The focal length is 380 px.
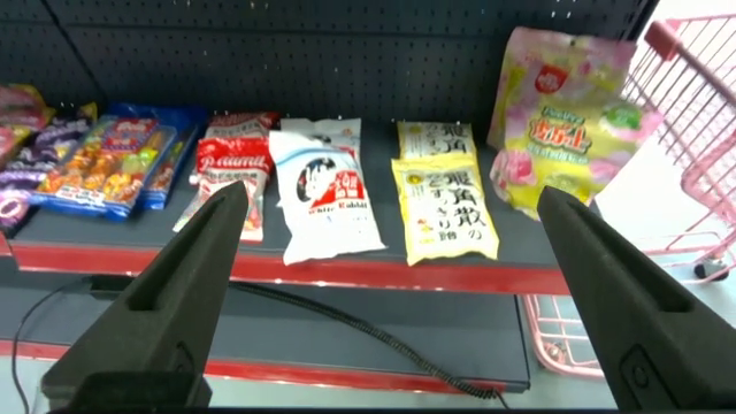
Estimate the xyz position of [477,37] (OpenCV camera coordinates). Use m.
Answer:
(0.152, -0.257, 0.537)

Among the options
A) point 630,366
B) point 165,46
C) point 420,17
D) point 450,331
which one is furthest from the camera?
point 450,331

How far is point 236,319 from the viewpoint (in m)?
0.821

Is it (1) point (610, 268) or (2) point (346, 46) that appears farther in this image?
(2) point (346, 46)

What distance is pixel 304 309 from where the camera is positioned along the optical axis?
0.831m

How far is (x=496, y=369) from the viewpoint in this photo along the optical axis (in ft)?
2.519

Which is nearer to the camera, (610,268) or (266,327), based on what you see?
(610,268)

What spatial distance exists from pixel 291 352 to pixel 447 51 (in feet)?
2.065

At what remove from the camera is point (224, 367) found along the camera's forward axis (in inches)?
30.88

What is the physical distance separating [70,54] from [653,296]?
0.806 m

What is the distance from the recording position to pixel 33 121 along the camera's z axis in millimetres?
655

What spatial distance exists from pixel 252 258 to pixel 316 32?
13.17 inches

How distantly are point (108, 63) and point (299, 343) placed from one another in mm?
609

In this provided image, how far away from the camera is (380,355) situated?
0.779 m

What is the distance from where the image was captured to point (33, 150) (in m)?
0.617

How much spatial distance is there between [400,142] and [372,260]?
0.221 metres

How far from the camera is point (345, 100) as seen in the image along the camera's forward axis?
63.4 cm

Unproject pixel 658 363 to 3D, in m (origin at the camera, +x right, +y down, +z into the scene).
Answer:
(0.056, 0.028, 0.075)

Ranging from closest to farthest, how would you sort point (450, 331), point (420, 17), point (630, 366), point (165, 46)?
point (630, 366)
point (420, 17)
point (165, 46)
point (450, 331)

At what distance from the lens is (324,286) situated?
0.860m

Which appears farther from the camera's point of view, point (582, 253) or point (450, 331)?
point (450, 331)

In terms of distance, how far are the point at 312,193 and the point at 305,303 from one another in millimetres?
389

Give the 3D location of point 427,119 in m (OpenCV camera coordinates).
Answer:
(0.098, -0.170, 0.648)
